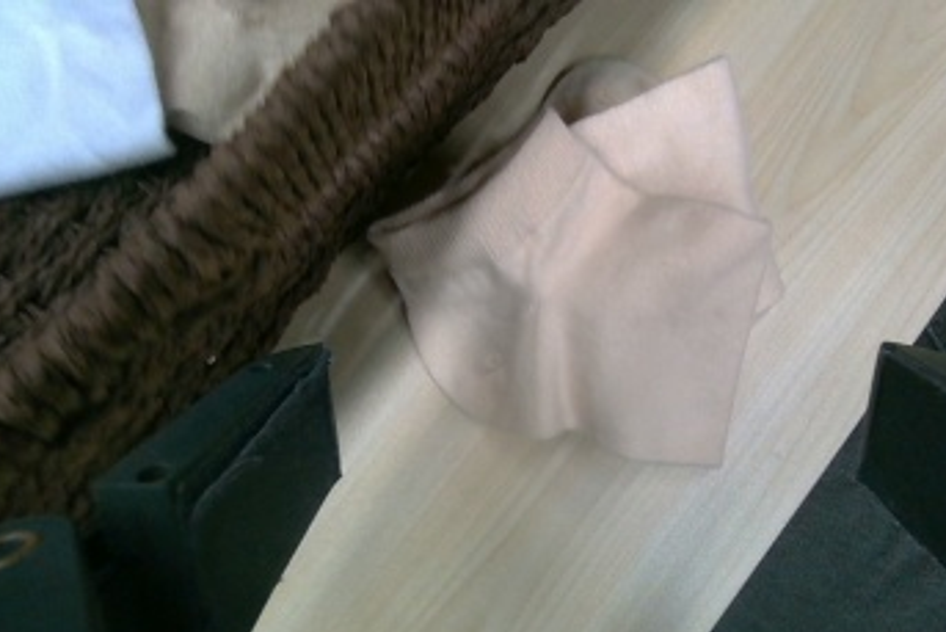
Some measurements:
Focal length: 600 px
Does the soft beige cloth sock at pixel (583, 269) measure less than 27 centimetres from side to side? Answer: yes
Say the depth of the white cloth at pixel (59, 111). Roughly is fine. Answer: approximately 16 centimetres
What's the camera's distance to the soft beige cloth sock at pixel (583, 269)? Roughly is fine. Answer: approximately 17 centimetres
